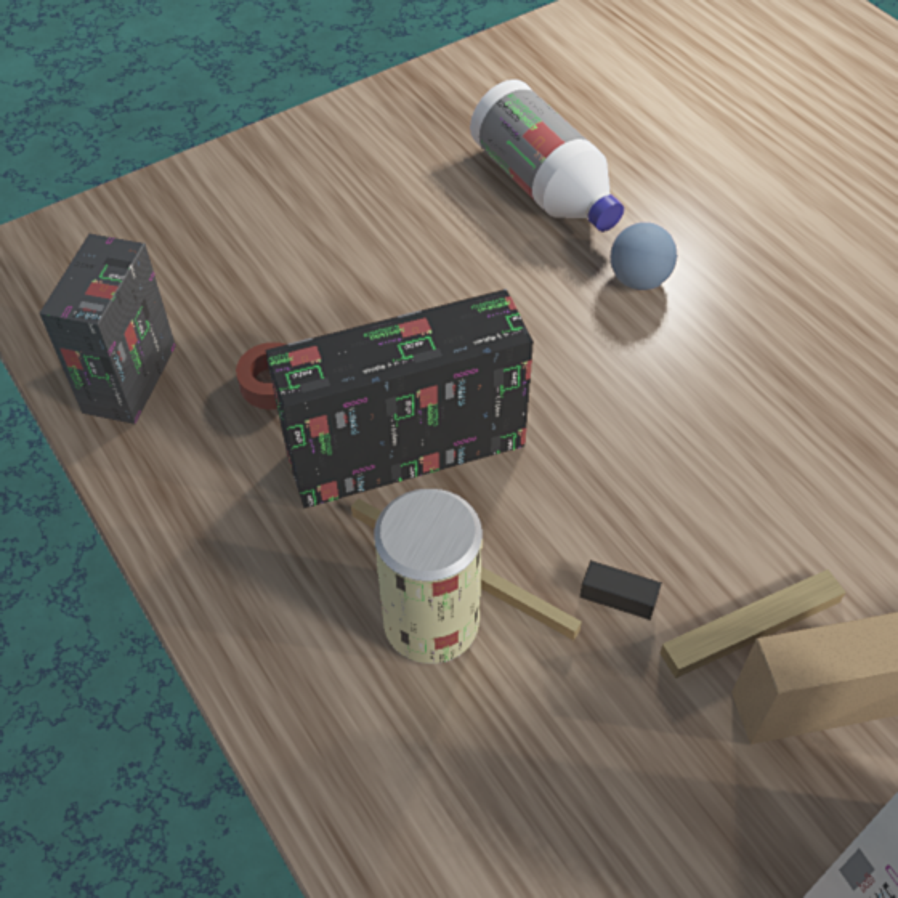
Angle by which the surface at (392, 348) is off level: 0 degrees
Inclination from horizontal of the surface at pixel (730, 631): 0 degrees
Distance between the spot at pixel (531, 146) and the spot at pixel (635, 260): 6 inches
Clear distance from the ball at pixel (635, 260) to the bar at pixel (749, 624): 11 inches
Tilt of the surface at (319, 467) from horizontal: 90 degrees
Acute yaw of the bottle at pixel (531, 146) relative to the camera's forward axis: 32 degrees
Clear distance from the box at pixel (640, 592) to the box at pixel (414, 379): 5 inches
